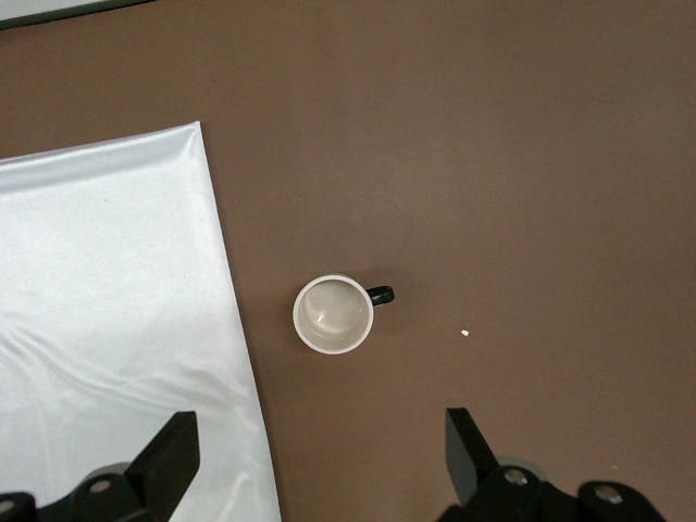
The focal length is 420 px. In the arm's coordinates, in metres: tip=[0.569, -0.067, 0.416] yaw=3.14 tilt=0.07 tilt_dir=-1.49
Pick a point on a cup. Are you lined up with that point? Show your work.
Cup: pixel (334, 309)
Going straight down, the gripper lands at: (342, 291)
Error right in the picture ≈ -0.011 m
Error up in the picture ≈ -0.025 m
Picture right, in the arm's axes = (cos(yaw), sin(yaw)) = (cos(3.14), sin(3.14)) = (-1.000, 0.002)
Picture up, in the arm's axes = (-sin(yaw), cos(yaw)) = (-0.002, -1.000)
Move = error right * picture right + error up * picture up = -0.011 * (-1.000, 0.002) + (-0.025) * (-0.002, -1.000) = (0.011, 0.025) m
Goal = tip + move = (0.569, -0.067) + (0.011, 0.025) = (0.580, -0.042) m
Length of the move = sqrt(0.011^2 + 0.025^2) = 0.027 m
Lined up (within 0.02 m)? 0.027 >= 0.02, so no
